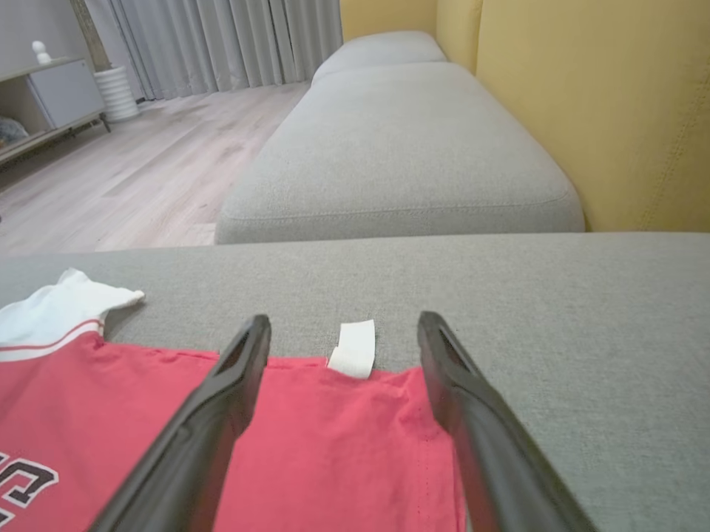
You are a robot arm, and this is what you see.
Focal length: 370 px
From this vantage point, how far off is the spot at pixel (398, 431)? Approximately 19.1 centimeters.
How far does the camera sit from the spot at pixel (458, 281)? Approximately 30.5 centimeters.
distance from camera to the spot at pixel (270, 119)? Approximately 239.8 centimeters.
